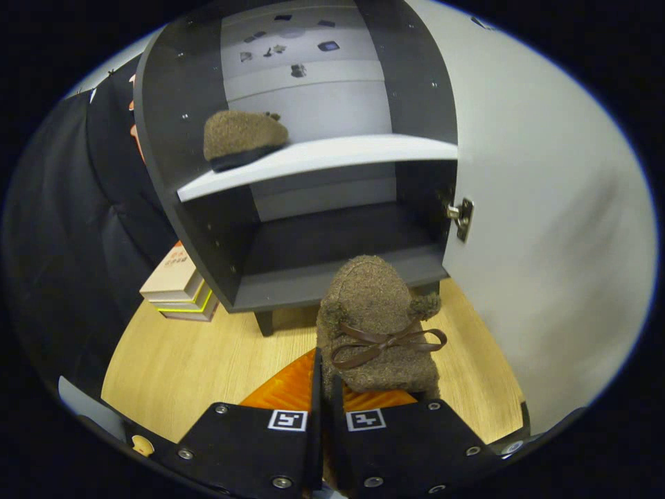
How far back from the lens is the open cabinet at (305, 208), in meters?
It's roughly 0.507 meters from the lens.
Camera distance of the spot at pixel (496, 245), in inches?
It's roughly 7.2 inches from the lens.
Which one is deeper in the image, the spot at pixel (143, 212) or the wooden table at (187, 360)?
the spot at pixel (143, 212)
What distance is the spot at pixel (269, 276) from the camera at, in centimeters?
Roughly 33.9 centimeters from the viewpoint.
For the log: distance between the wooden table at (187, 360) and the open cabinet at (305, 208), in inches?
~17.9 inches
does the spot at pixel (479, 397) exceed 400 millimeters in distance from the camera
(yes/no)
No.
